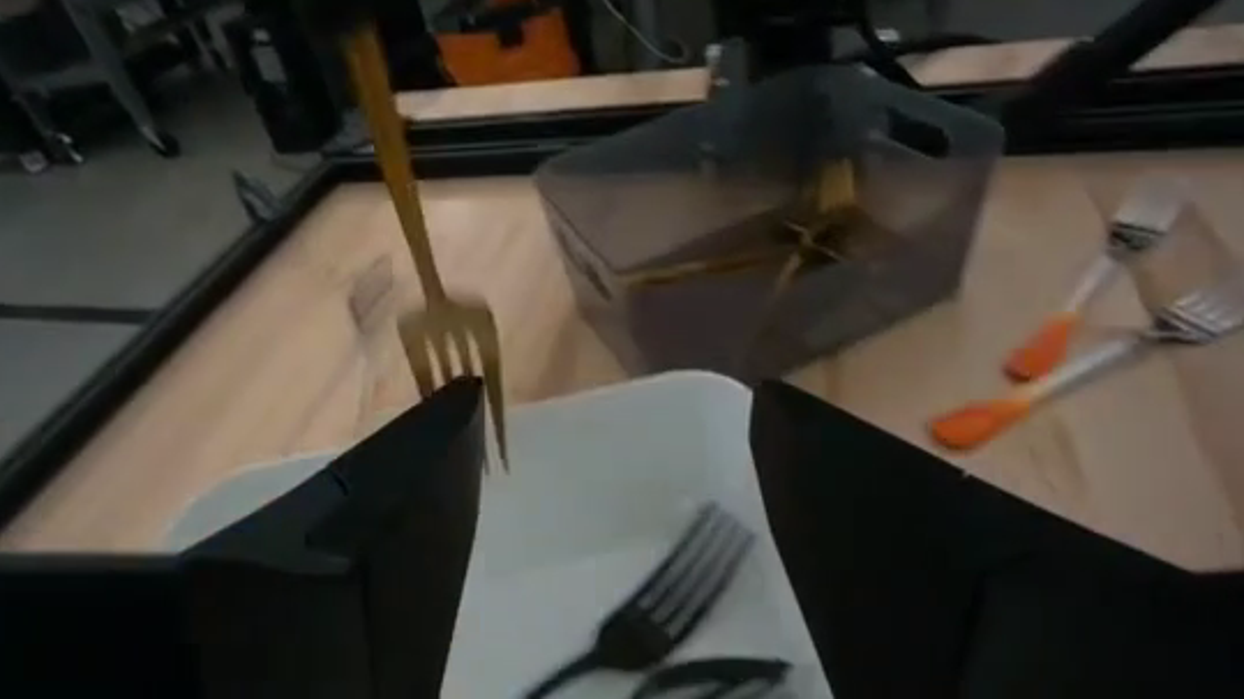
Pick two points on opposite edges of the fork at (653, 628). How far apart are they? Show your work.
Real span ~ 2.4 cm
Edge pixels: (625, 602), (675, 650)
Apparent span = sqrt((675 - 625)**2 + (650 - 602)**2) = 69 px
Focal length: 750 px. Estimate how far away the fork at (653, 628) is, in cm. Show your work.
Depth = focal length * real span / apparent span = 750 * 2.4 / 69 = 26.1 cm
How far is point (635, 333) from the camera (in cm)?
31.9
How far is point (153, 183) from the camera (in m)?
3.069
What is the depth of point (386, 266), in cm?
50.4
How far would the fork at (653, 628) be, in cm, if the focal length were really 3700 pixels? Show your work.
Depth = focal length * real span / apparent span = 3700 * 2.4 / 69 = 128.7 cm
